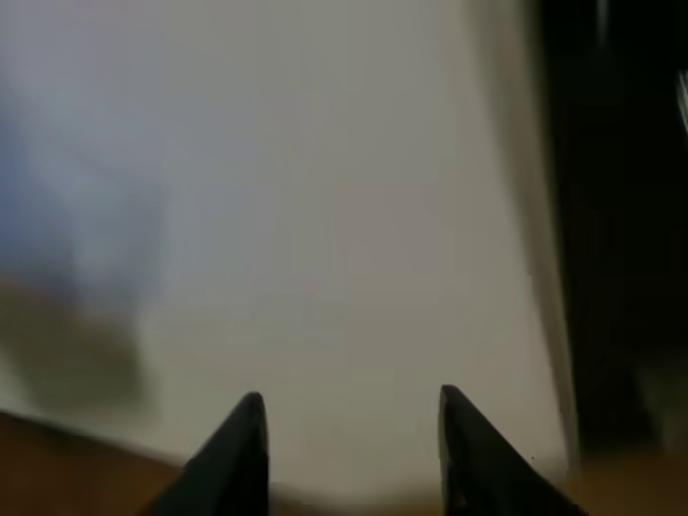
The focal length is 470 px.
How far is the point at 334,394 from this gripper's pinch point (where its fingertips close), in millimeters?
244

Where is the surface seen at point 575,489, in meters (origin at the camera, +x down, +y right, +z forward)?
(0.288, 0.288, 0.575)

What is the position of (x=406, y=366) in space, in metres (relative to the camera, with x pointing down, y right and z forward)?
(0.072, 0.042, 0.312)

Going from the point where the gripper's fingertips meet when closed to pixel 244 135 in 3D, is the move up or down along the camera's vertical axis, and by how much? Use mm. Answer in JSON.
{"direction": "up", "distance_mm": 77}

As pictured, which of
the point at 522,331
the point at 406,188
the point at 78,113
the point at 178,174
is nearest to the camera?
the point at 78,113

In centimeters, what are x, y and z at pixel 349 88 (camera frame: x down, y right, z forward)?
(-5.6, 0.2, 15.2)

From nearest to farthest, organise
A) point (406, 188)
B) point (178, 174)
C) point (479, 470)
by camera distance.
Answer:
point (479, 470)
point (178, 174)
point (406, 188)

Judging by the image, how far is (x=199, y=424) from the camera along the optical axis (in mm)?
345

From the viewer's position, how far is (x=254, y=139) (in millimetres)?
162

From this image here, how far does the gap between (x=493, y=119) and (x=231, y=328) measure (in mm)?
165

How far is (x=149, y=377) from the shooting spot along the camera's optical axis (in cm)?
28.1

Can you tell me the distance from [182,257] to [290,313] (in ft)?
0.222

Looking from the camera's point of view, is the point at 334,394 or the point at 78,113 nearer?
the point at 78,113

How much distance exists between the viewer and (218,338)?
25.4 centimetres

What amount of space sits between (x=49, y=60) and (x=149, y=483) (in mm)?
392

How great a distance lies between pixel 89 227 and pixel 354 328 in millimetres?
144

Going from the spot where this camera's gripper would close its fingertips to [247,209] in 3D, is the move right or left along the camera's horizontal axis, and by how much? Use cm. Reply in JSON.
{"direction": "left", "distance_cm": 3.8}

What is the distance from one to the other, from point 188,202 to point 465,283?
0.470ft

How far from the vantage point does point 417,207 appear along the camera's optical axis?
19.6 cm

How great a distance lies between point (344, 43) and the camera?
141 mm

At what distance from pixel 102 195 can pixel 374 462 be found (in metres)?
0.382

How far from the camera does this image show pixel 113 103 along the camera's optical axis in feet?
0.475

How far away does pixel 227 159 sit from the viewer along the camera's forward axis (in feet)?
0.545

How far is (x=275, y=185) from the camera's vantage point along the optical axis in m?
0.178

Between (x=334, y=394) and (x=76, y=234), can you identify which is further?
(x=334, y=394)

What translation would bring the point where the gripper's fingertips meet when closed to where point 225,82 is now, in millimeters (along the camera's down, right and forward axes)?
(-89, -37, 50)
